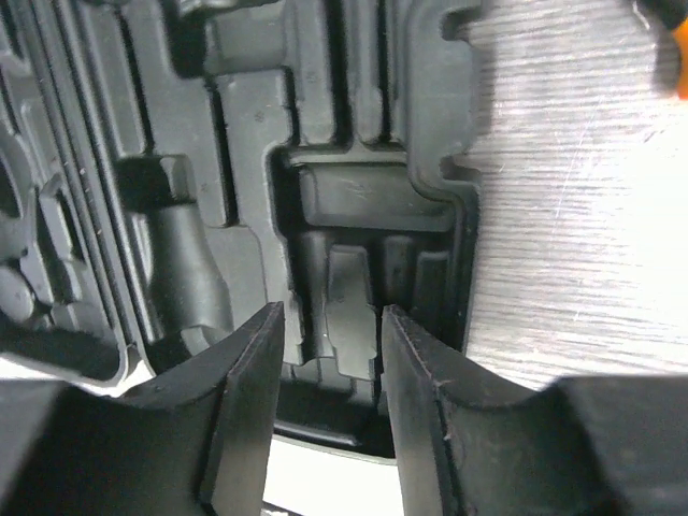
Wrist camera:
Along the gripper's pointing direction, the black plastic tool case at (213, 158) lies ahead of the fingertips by 0.037 m.
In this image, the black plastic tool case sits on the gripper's left.
